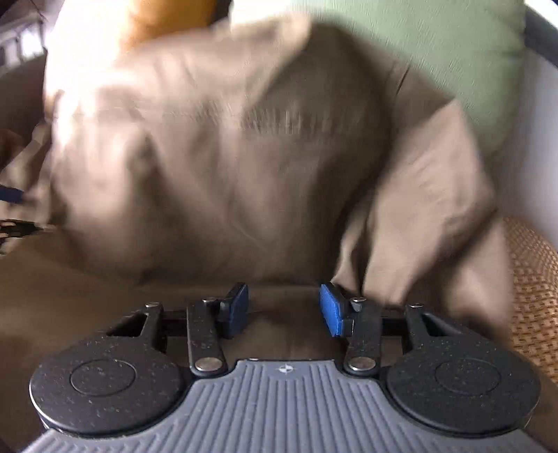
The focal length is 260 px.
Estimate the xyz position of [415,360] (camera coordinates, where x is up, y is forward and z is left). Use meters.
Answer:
(-0.033, 0.054, -0.034)

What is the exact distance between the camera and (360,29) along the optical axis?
0.621ft

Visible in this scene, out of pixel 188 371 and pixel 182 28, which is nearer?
pixel 188 371

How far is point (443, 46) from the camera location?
0.583 ft

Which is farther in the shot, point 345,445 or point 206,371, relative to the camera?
point 206,371

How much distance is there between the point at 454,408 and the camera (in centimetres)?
3.5

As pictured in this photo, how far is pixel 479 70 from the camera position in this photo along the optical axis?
18.0cm

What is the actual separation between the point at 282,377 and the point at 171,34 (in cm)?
38.2

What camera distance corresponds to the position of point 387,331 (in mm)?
81

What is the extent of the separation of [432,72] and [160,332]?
0.30 metres

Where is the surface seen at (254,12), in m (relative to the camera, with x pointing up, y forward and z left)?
(0.243, 0.212, 0.033)

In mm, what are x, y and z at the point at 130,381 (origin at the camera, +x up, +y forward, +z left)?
(-35, 45, 35)

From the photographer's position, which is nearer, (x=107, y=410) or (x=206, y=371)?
(x=107, y=410)

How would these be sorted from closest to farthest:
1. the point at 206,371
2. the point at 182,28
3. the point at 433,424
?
the point at 433,424 → the point at 206,371 → the point at 182,28

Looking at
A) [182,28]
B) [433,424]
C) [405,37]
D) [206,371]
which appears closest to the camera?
[433,424]

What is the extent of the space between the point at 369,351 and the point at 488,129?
11.60 inches

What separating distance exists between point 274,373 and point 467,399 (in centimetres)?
4.6

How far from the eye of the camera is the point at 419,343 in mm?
63

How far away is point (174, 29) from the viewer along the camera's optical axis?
246mm

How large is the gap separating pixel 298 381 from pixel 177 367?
1.16 inches

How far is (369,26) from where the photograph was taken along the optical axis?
0.19 m

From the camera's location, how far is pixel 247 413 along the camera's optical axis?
0.04 m
